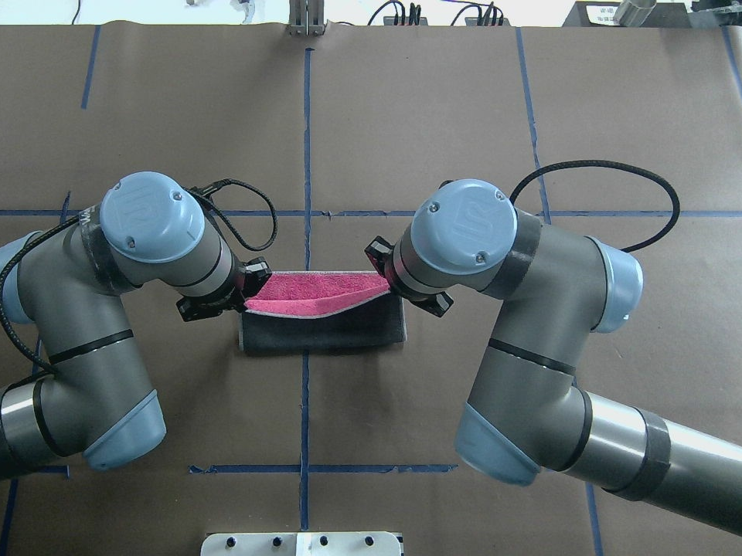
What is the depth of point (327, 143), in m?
0.944
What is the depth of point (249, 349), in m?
0.812
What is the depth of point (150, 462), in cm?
75.9
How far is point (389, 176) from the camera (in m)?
0.927
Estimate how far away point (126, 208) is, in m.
0.446
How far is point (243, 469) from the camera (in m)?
0.756
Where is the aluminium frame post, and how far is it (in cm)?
(306, 17), 99.2 cm
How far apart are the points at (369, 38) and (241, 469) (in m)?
0.800
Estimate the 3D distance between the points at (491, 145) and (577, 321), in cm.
57.3
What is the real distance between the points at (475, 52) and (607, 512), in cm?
80.3
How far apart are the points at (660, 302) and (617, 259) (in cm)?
49.9
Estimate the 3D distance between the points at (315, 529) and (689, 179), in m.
0.841
